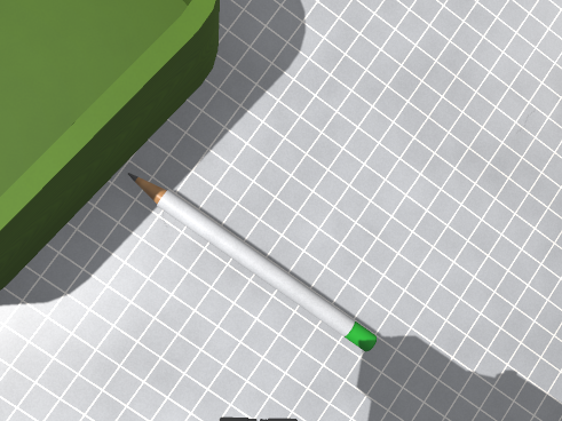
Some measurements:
Estimate how far from the lens the spot at pixel (42, 38) is. Give it in metres. Just the number.
=> 0.245
Estimate the real-world distance between the pen at (258, 264) and the spot at pixel (356, 259). Give it in metres. Just the number.
=> 0.047
Depth to the pen at (258, 264), please. Give it in metres. Just the number.
=> 0.245
Estimate the distance between the camera and the spot at pixel (219, 244). Give it in metres. Just the number.
=> 0.244
From the viewpoint of this shot, is the spot at pixel (8, 36) under 0.48 m away? (Y/N)
=> Y
Give the 3D distance separating the spot at pixel (301, 24) and the spot at pixel (164, 142). Give it in metres. Just the number.
=> 0.084
Is the spot at pixel (158, 152) in excess of 0.18 m from the lens? (Y/N)
=> Y
